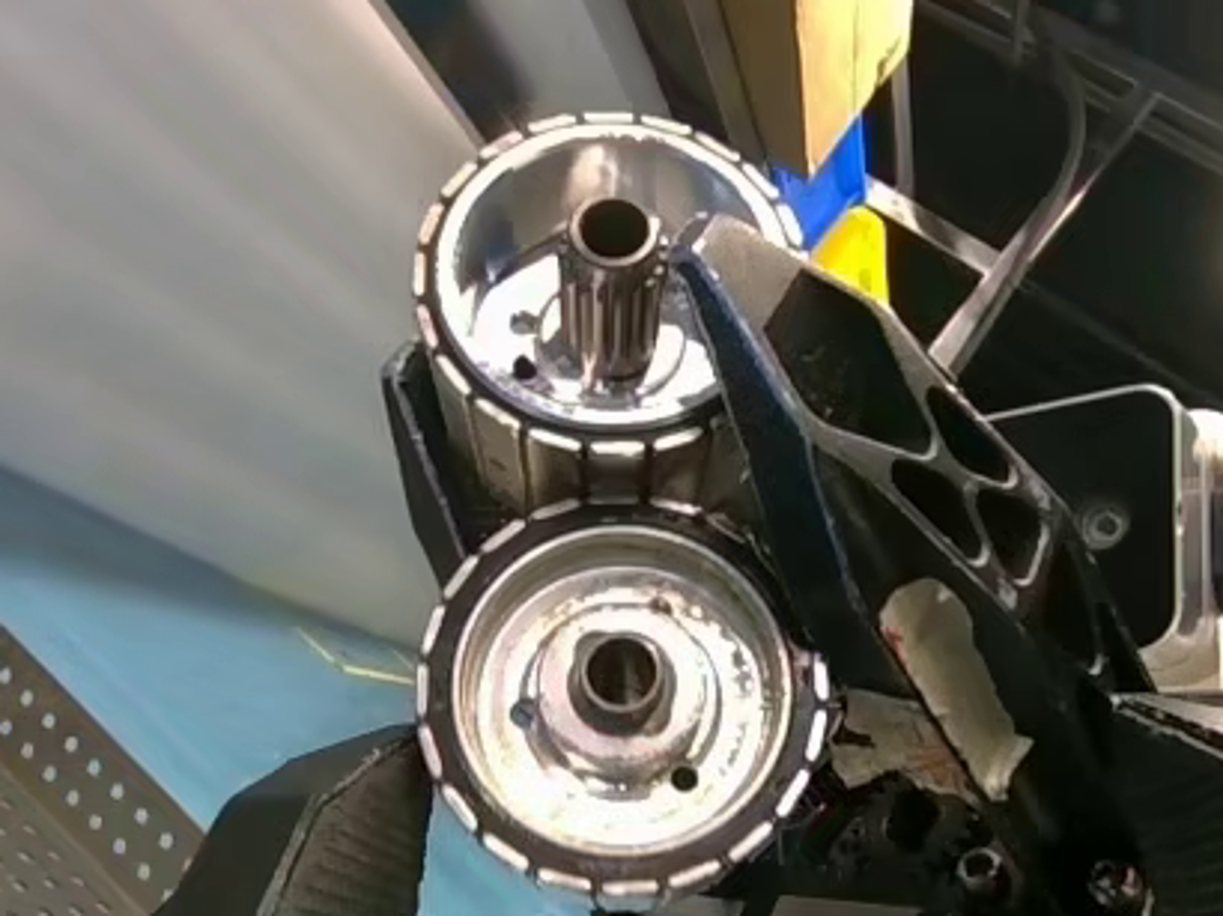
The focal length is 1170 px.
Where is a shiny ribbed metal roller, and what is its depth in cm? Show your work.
Pixel: (574, 371)
Edges: (596, 114), (623, 495)
Apparent size = √((623 - 596)² + (495 - 114)²) = 382 px
Actual size ≈ 3.4 cm
Distance = focal length · actual size / apparent size = 1170 · 3.4 / 382 = 10.4 cm
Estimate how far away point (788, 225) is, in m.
0.103
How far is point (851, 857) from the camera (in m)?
0.126
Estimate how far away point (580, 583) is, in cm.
10.4
